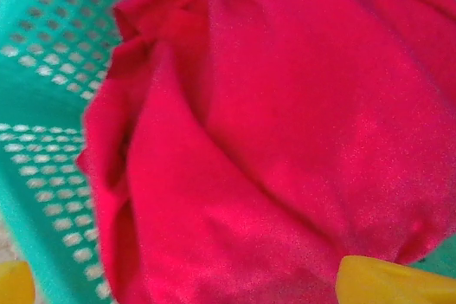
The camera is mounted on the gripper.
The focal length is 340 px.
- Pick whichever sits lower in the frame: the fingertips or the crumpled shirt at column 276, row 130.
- the fingertips
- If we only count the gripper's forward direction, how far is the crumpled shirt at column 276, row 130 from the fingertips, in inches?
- approximately 1.9 inches
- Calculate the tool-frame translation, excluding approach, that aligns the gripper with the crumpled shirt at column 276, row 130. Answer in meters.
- right: 0.035 meters / up: 0.024 meters
